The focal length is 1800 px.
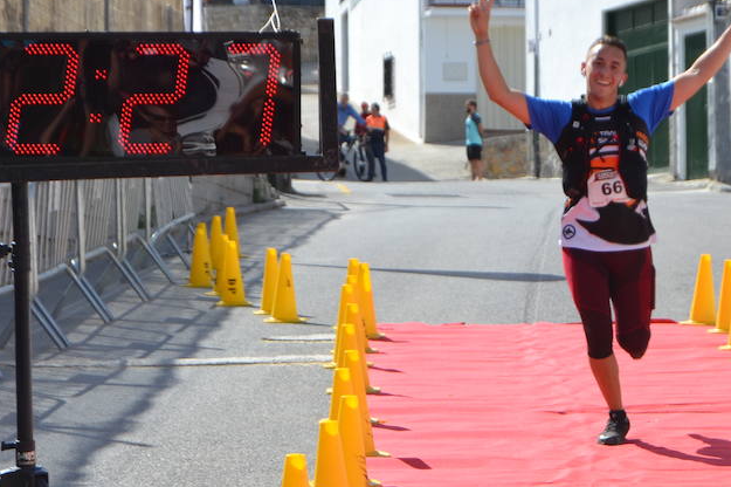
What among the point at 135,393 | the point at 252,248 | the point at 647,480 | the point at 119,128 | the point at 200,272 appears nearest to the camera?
the point at 119,128

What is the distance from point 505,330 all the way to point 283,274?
6.45 feet

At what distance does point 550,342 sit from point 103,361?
318cm

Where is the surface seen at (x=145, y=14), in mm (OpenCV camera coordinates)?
(-3162, -3304, 26371)

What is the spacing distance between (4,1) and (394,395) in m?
9.59

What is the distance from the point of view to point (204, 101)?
5771 mm

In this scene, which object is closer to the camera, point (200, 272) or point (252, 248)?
point (200, 272)

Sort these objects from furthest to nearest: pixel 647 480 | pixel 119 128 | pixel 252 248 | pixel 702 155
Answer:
pixel 702 155 → pixel 252 248 → pixel 647 480 → pixel 119 128

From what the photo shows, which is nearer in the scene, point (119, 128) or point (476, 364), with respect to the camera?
point (119, 128)

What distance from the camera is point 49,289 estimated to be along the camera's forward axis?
16.7m

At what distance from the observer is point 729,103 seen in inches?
1282

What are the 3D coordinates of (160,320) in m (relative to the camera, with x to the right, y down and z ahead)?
(-1.67, 0.63, 15.02)

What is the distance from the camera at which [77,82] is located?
579 centimetres

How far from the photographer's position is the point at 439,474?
8508 mm

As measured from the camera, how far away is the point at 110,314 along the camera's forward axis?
15.2 m

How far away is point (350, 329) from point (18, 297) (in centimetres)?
525

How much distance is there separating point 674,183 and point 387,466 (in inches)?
1069

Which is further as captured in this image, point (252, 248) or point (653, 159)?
point (653, 159)

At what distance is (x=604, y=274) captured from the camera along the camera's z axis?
903cm

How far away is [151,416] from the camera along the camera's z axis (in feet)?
34.5

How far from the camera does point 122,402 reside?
11023mm

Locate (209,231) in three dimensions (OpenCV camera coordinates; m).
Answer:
(-2.04, -0.16, 24.06)

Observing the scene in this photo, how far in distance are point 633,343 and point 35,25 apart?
12.5 m
